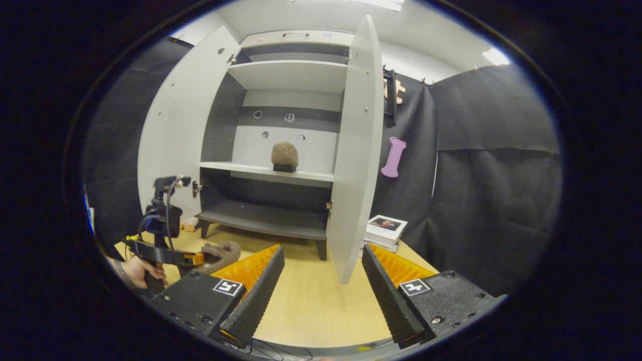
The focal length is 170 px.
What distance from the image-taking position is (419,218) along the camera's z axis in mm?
1024

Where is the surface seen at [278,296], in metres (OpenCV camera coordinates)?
(-0.110, 0.324, 0.305)

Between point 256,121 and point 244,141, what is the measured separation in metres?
0.124

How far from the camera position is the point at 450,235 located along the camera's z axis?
2.466 feet

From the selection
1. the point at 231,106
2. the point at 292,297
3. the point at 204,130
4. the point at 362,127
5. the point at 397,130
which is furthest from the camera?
the point at 397,130

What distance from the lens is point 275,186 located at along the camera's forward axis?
725 millimetres

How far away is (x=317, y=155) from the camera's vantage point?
714mm

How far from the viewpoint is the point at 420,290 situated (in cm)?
5.6

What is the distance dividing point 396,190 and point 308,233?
0.784 meters

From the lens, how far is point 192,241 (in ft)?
1.407

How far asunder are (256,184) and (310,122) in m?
0.416

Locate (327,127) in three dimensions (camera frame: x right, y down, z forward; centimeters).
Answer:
(2.7, -29.4, 69.3)

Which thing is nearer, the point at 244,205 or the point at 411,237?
the point at 244,205

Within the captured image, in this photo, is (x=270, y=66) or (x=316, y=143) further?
(x=316, y=143)

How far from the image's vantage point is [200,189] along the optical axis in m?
0.451

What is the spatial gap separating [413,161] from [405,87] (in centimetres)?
66.9

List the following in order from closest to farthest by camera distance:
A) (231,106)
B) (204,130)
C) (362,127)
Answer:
1. (362,127)
2. (204,130)
3. (231,106)

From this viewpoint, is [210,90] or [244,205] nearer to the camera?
[210,90]

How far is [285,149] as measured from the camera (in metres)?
0.404

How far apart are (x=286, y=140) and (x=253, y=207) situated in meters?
0.372

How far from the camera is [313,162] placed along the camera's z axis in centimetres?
71.8

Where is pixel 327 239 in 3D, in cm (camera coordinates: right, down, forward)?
(1.7, 18.0, 43.9)

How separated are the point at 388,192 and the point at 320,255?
0.715 metres
